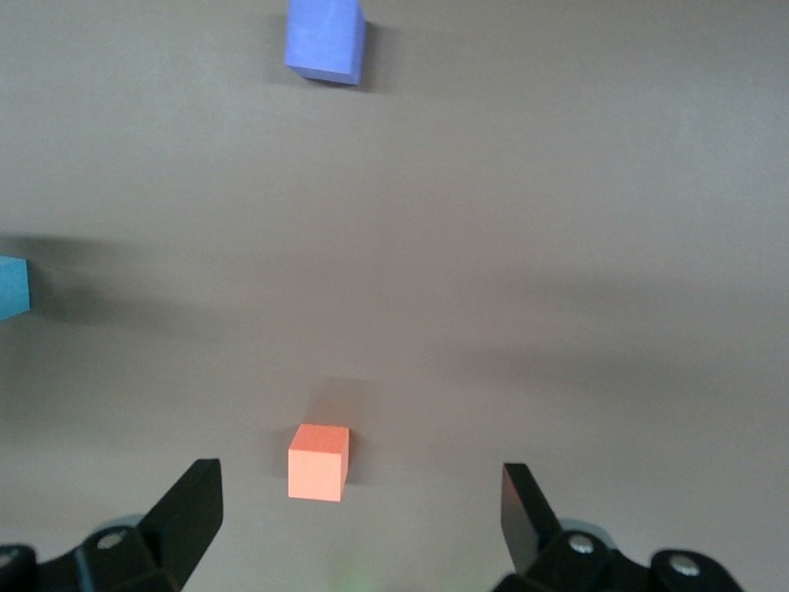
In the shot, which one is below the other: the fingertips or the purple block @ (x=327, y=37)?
The fingertips.
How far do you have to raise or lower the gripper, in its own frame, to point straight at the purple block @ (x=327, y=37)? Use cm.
25.6 cm up.
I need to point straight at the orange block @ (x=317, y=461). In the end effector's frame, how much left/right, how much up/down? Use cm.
7.6 cm left / 16.6 cm down.
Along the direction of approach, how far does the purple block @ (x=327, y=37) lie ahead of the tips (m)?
0.281 m.
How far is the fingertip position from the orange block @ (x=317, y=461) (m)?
0.398 m.
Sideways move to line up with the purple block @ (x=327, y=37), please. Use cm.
4.8 cm left.
